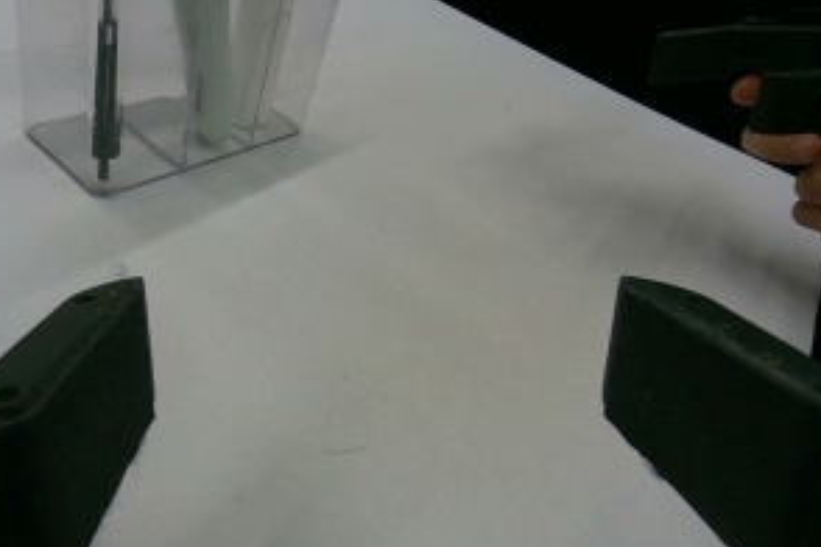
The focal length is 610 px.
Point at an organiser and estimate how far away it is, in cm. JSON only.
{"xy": [174, 23], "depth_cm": 21.7}
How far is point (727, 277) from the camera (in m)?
0.339
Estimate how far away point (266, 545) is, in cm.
16.0
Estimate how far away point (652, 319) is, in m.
0.086
